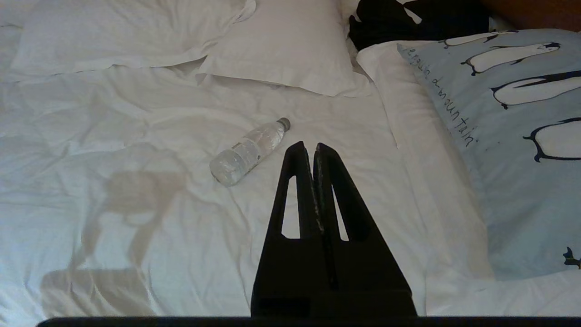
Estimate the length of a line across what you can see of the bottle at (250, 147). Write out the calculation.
True size ≈ 5.9 cm
Edges: (242, 138), (261, 160)
Size in the image = √((261 − 242)² + (160 − 138)²) = 29 px
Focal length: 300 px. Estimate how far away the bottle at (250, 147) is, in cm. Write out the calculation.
Depth = focal length × true size / size in the image = 300 × 5.9 / 29 = 61.0 cm
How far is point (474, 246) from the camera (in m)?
0.433
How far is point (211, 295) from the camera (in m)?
0.439
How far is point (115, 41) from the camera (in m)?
0.874
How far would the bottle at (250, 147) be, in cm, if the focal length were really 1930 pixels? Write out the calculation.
Depth = focal length × true size / size in the image = 1930 × 5.9 / 29 = 392.7 cm
